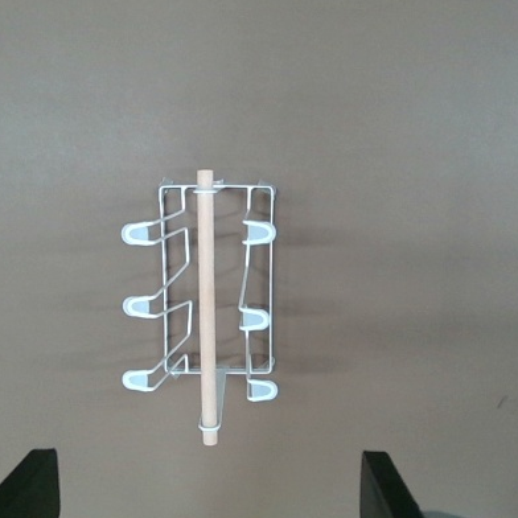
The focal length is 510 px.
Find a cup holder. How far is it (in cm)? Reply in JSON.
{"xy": [202, 295], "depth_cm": 44.6}
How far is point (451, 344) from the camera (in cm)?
63.5
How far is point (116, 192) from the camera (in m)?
0.605
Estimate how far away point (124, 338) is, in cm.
64.1
